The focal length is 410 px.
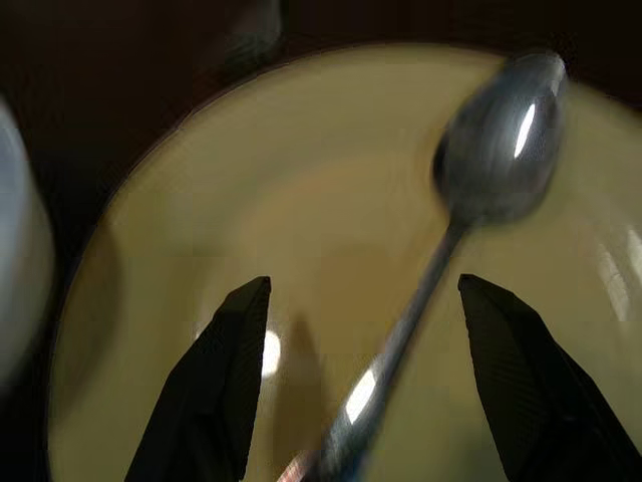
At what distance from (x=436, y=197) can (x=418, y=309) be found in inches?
1.65

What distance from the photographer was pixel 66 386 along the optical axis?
4.40 inches

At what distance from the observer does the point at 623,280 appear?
12.8cm

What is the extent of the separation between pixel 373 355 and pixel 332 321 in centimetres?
1.7

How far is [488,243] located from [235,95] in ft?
0.350

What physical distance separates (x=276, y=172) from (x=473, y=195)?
71 mm

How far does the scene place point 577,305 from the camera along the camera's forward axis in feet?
0.415

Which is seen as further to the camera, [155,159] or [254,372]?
[155,159]

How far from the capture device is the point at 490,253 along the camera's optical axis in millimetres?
133

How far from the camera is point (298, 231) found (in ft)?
0.475

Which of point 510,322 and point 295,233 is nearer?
point 510,322

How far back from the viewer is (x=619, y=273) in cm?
12.9

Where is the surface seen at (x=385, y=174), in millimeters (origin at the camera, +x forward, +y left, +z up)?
(151, -24, 23)

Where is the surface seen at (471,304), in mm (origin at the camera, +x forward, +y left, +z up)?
(99, -37, -17)

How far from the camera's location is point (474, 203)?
0.446 ft

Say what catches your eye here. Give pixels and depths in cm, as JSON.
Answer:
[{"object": "shiny metal spoon", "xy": [480, 171], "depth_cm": 13.5}]

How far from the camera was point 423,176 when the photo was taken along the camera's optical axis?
0.148 m
